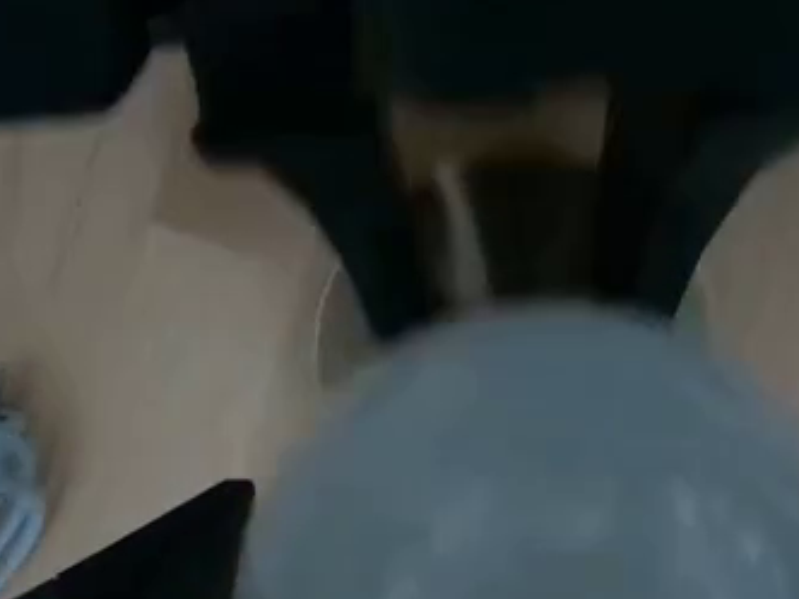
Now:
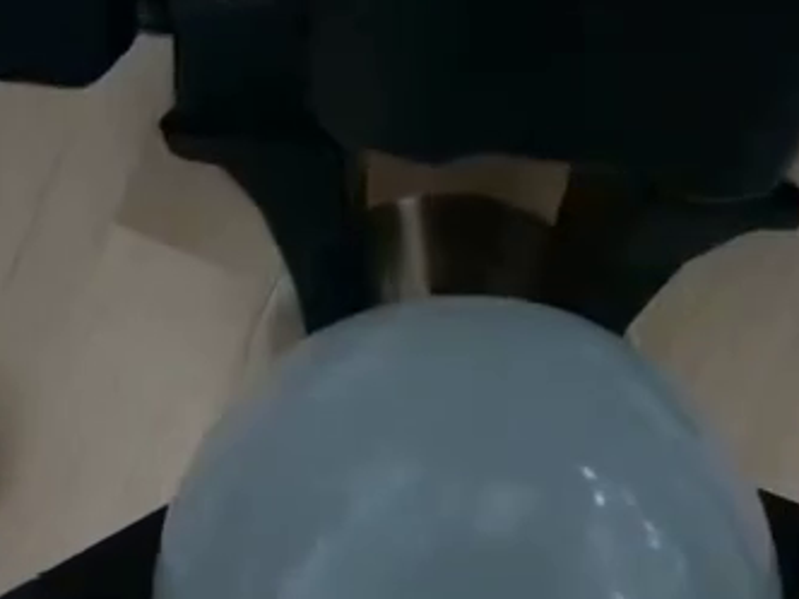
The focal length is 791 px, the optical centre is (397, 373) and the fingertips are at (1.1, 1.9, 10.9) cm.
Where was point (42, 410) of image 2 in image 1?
[98, 394]
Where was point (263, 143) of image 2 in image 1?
[299, 132]
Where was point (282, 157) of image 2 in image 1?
[320, 144]
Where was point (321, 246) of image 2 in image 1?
[369, 228]
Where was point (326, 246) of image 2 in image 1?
[374, 227]
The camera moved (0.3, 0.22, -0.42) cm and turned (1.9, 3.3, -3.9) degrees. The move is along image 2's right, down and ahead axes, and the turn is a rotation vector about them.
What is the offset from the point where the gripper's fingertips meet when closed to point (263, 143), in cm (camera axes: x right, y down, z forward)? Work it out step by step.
Match in image 1: (299, 132)
Lens distortion: small
With the camera's turn undone = (299, 132) rotated by (-1.9, -3.3, 3.9) degrees = (269, 151)
Parallax in y = 151 - 143 = 8 px, too small to triangulate
Depth ≈ 13.7 cm
Right of the camera = (x - centre x) × depth / focal length = (263 - 397) × 13.7 / 791 = -2.3 cm
Down from the camera = (y - centre y) × depth / focal length = (143 - 373) × 13.7 / 791 = -4.0 cm
From the fingertips = (right, down, depth) - fingertips = (-2.3, -4.0, 13.7) - (1.1, 1.9, 10.9) = (-3.4, -5.9, 2.8) cm
Between the fingers? no
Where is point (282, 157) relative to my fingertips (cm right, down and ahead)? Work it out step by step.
Match in image 1: (320, 144)
Lens distortion: small
With the camera's turn undone = (320, 144) rotated by (-1.9, -3.3, 3.9) degrees = (290, 165)
Parallax in x = 290 - 282 = 8 px, too small to triangulate
Depth ≈ 14.0 cm
Right of the camera = (x - centre x) × depth / focal length = (282 - 397) × 14.0 / 791 = -2.0 cm
Down from the camera = (y - centre y) × depth / focal length = (157 - 373) × 14.0 / 791 = -3.8 cm
From the fingertips = (right, down, depth) - fingertips = (-2.0, -3.8, 14.0) - (1.1, 1.9, 10.9) = (-3.1, -5.7, 3.1) cm
Between the fingers? no
